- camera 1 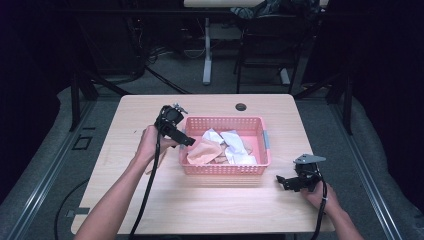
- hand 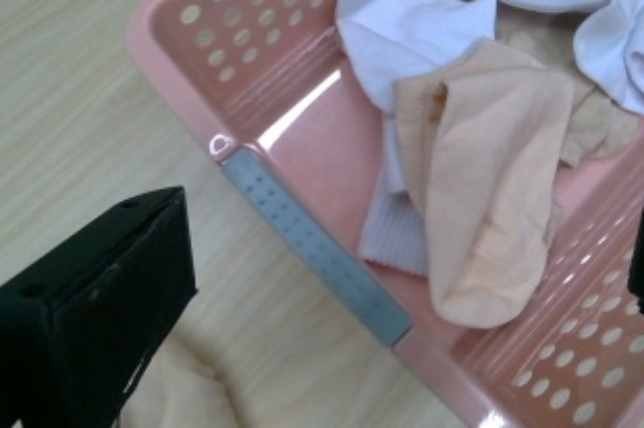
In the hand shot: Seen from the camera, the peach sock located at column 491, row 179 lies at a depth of 7.3 inches.
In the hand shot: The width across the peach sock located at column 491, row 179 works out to 2.7 inches.
